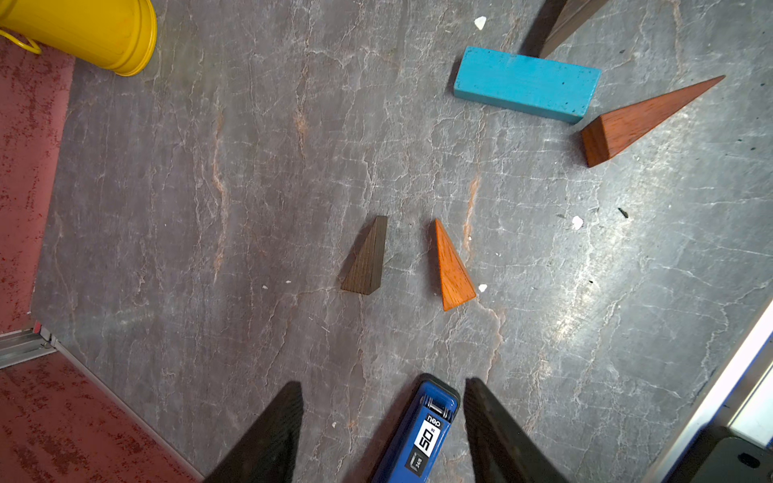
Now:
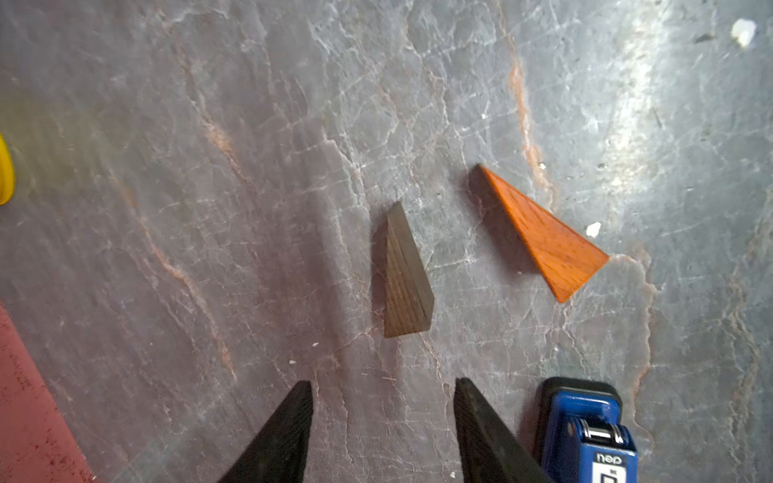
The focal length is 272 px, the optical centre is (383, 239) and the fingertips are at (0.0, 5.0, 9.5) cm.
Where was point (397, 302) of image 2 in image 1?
[358, 269]
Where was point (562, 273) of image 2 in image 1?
[450, 293]
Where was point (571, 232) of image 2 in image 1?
[463, 272]
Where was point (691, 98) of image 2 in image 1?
[548, 241]
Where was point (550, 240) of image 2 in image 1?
[451, 272]
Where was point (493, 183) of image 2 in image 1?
[436, 228]
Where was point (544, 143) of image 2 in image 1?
[475, 226]
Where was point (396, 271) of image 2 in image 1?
[366, 250]
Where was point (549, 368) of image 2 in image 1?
[428, 366]
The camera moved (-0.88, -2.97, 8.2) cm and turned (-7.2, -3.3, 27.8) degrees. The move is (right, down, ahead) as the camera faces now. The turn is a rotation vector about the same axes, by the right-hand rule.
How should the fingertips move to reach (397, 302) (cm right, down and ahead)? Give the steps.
Match in image 1: (358, 269)
Lens distortion: small
Without the rotation = (358, 269) rotated by (7.2, 3.3, -27.8) degrees = (382, 240)
Disparity in y = 240 − 302 = -62 px
Pixels from centre = 240 − 239 = 1 px
Depth = (focal length × move down − pixels from centre × move ahead) ÷ disparity = (272 × (-2.97) − 1 × 8.2) ÷ (-62) = (-807.84 − 8.2) ÷ (-62) = -816.04 ÷ (-62) = 13.2 cm
Right of the camera ≈ 0.7 cm
Down from the camera ≈ 2.8 cm
From the fingertips = (right, down, depth) − fingertips = (0.7, 2.8, 13.2) − (0.0, 5.0, 9.5) = (0.7, -2.2, 3.7) cm
Between the fingers? no
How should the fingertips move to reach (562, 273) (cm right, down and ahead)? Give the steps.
Match in image 1: (450, 293)
Lens distortion: small
Without the rotation = (450, 293) rotated by (7.2, 3.3, -27.8) degrees = (475, 219)
Disparity in x = 475 − 562 = -87 px
Pixels from centre = 475 − 383 = 92 px
Depth = (focal length × move right − pixels from centre × move ahead) ÷ disparity = (272 × (-0.88) − 92 × 8.2) ÷ (-87) = (-239.36 − 754.4) ÷ (-87) = -993.76 ÷ (-87) = 11.4 cm
Right of the camera = (x − centre x) × depth ÷ focal length = (562 − 383) × 11.4 ÷ 272 = 7.5 cm
Down from the camera = (y − centre y) × depth ÷ focal length = (273 − 239) × 11.4 ÷ 272 = 1.4 cm
From the fingertips = (right, down, depth) − fingertips = (7.5, 1.4, 11.4) − (0.0, 5.0, 9.5) = (7.5, -3.6, 1.9) cm
Between the fingers? no
